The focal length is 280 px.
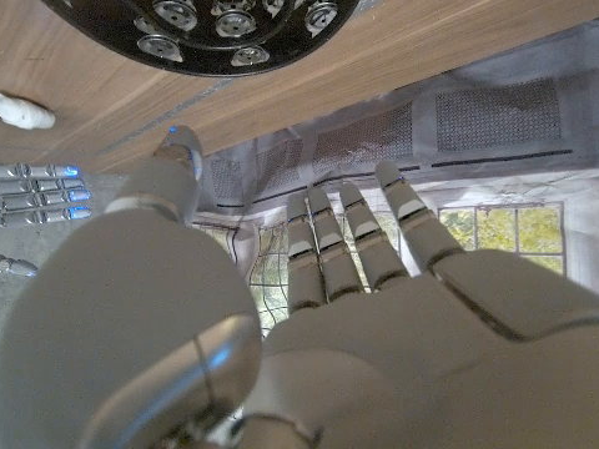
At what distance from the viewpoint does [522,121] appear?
0.426 m

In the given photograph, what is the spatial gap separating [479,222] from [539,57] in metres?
0.252

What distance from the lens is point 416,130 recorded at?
19.36 inches

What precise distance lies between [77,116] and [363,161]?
497 millimetres

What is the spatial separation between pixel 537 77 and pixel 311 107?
14.92 inches

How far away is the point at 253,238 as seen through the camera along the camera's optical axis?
2.504 ft

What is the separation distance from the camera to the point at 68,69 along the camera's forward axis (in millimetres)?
345

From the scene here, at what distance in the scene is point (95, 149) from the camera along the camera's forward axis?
64.6 cm

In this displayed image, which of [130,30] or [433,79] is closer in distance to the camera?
[130,30]

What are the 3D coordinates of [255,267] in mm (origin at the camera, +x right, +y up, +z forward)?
(-113, -103, 718)

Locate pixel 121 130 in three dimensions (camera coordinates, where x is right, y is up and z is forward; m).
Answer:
(-0.349, 0.170, 0.562)

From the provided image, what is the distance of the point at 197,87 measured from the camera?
43.3cm

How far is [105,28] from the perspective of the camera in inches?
9.14

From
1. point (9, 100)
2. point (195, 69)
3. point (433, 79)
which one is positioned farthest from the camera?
point (433, 79)

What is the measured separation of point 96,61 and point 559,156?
0.632 m

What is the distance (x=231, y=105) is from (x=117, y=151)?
363 millimetres

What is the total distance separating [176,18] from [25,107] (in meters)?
0.312

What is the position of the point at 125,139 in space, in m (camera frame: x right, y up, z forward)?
(-0.370, 0.167, 0.608)

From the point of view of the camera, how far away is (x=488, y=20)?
14.05 inches

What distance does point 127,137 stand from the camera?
1.975 ft

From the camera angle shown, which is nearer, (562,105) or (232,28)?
(232,28)

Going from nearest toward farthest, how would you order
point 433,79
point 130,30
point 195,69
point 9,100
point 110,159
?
point 130,30
point 195,69
point 9,100
point 433,79
point 110,159

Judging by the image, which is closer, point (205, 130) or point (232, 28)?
point (232, 28)
